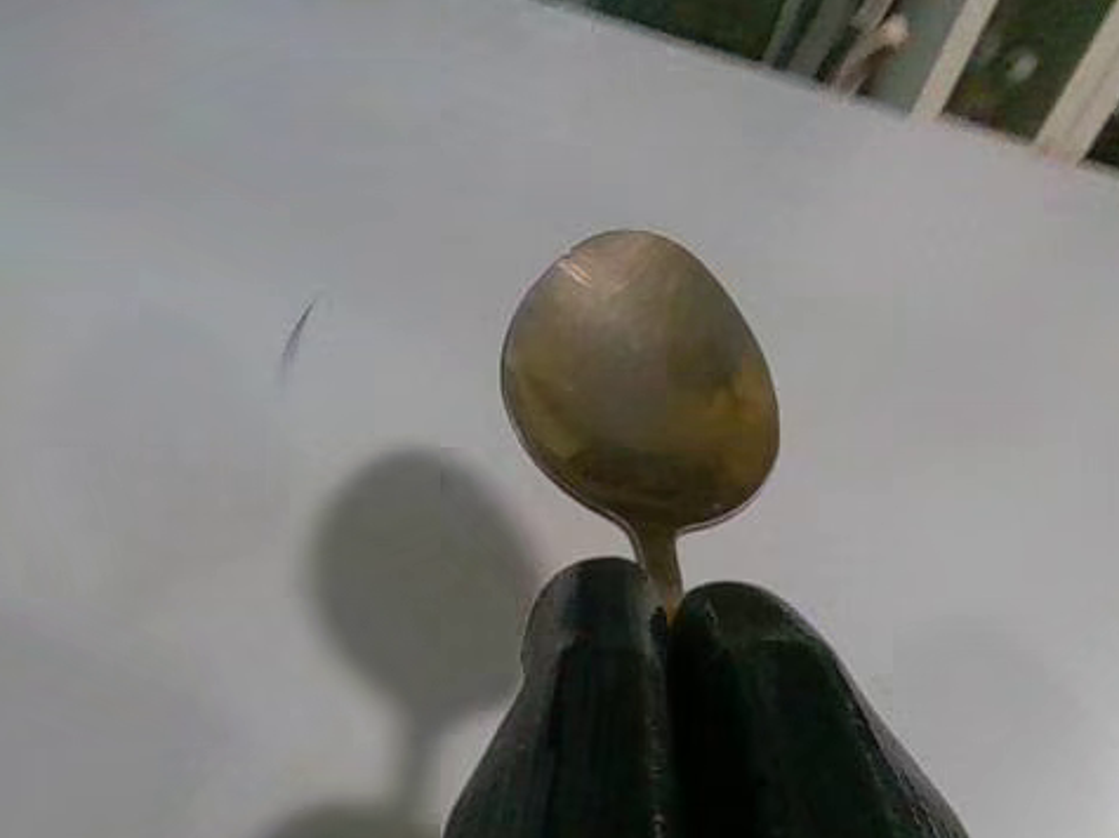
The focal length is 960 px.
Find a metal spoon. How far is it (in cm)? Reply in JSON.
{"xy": [639, 382], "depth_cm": 13.1}
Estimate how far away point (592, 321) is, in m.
0.133
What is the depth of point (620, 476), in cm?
12.8
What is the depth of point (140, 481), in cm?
14.6
